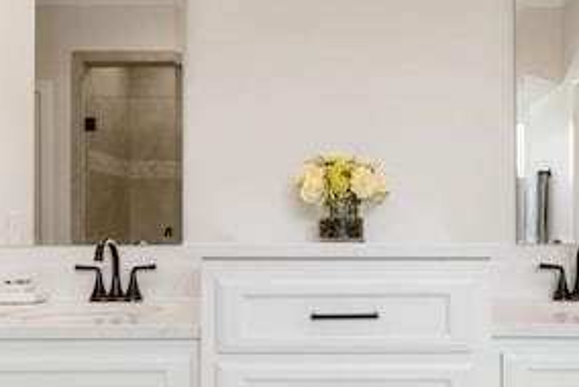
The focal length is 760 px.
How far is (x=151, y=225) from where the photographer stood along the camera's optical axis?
7.77 feet

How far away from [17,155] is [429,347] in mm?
1440

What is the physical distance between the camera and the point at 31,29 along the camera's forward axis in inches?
95.1

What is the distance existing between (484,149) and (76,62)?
128 cm

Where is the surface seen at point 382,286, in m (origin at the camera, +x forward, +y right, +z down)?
(1.67, 0.21, 0.21)

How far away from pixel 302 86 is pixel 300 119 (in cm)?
10

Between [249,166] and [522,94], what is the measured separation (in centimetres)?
86

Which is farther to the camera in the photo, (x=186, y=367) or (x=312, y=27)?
(x=312, y=27)

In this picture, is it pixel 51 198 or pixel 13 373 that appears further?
pixel 51 198

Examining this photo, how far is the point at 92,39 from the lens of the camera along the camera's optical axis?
240 centimetres

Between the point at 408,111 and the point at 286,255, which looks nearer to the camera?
the point at 286,255

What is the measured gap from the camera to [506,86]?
2.31 meters

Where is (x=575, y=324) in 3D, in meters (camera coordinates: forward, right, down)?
(1.65, 0.64, 0.29)

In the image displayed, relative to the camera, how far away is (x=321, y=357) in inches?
65.9

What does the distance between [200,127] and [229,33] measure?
302 millimetres

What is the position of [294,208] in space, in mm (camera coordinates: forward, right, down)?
(2346, 19, 48)

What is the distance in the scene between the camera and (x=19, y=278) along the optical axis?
2400mm

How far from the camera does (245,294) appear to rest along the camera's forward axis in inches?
66.6

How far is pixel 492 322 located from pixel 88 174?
1334 millimetres

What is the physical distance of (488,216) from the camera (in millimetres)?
2295

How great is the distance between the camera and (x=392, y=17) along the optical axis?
7.69 ft
